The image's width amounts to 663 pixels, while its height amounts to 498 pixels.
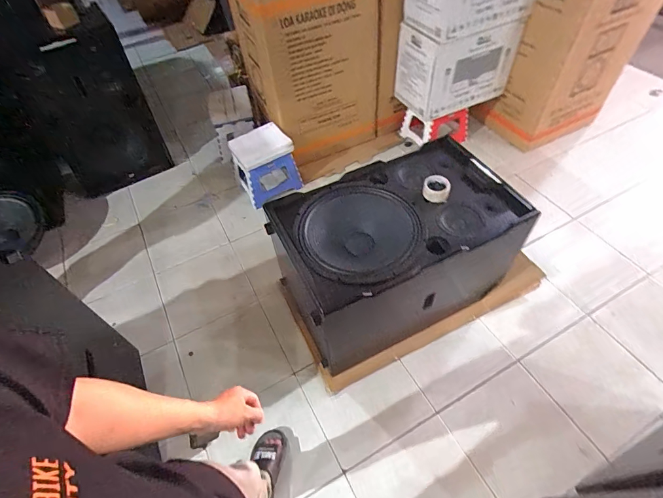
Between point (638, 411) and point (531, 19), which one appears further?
point (531, 19)

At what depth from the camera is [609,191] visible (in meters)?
2.02

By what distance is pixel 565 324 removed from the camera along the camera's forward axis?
5.226 feet

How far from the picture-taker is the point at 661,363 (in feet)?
4.74

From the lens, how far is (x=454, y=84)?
2.03 m

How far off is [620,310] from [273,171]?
5.795ft

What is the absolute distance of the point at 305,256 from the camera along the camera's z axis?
4.070 feet

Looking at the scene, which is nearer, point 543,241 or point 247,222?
point 543,241

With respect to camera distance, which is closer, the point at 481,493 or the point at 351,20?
the point at 481,493

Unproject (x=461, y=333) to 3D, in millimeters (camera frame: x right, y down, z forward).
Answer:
(549, 355, 1572)

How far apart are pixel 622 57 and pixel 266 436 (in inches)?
106.68

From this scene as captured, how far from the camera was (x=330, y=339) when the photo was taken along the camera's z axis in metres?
1.52

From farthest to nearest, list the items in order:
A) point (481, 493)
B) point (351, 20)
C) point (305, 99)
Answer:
point (305, 99), point (351, 20), point (481, 493)

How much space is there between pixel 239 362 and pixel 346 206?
79.0 cm

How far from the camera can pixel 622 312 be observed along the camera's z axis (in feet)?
5.24

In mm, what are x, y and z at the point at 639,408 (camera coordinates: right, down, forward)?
(1118, 579, 1355)

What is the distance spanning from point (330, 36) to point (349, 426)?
1761 millimetres

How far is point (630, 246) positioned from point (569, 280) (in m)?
0.54

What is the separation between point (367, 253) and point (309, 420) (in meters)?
0.66

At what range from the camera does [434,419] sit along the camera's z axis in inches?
54.20

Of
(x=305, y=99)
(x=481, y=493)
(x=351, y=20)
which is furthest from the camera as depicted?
(x=305, y=99)

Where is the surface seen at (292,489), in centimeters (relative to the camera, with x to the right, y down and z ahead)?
(-13.2, 82.0, 126.9)

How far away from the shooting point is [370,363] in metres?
1.50
